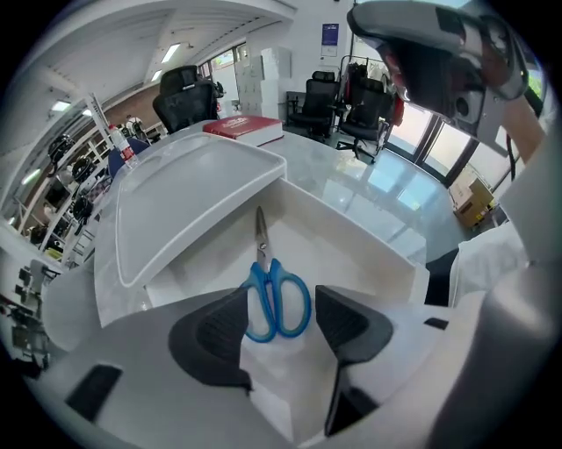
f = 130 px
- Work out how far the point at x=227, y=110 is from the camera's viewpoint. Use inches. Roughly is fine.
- 122 inches
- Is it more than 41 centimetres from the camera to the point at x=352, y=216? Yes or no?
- No
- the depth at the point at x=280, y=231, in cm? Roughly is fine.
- 16 centimetres
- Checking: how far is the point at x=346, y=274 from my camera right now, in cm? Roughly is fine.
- 13 centimetres
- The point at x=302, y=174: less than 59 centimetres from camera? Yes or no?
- Yes
